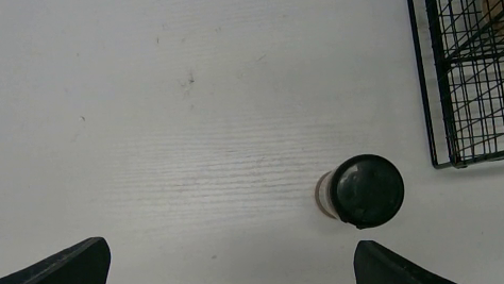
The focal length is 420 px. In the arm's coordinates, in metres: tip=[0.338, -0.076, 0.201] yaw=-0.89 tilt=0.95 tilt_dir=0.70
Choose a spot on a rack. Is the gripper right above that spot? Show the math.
Rack: at (451, 61)
Where the gripper would land: (247, 236)
Error right in the picture ≈ 0.144 m
Error up in the picture ≈ 0.123 m
Picture right, in the arm's axes = (cos(yaw), sin(yaw)) = (cos(-0.89), sin(-0.89)) = (0.629, -0.777)
Picture up, in the arm's axes = (-sin(yaw), cos(yaw)) = (0.777, 0.629)
Move = error right × picture right + error up × picture up = 0.144 × (0.629, -0.777) + 0.123 × (0.777, 0.629) = (0.186, -0.035) m
Target = tip + move = (0.338, -0.076) + (0.186, -0.035) = (0.524, -0.111) m
Length of the move = √(0.186² + (-0.035)²) = 0.189 m
Lined up (within 0.02 m)? 0.189 ≥ 0.02, so no
